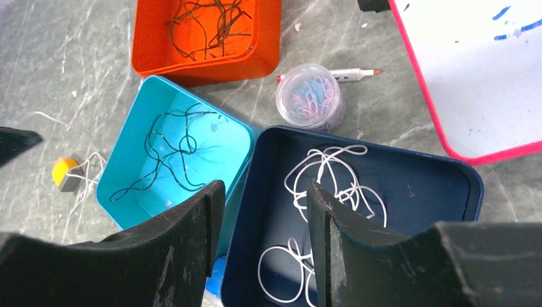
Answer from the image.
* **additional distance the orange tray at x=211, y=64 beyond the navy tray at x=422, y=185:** 56 mm
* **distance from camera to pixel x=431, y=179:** 247 mm
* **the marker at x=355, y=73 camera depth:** 280 mm
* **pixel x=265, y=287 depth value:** 304 mm
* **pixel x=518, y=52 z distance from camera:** 161 mm
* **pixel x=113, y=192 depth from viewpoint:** 371 mm
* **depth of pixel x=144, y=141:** 382 mm
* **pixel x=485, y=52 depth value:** 179 mm
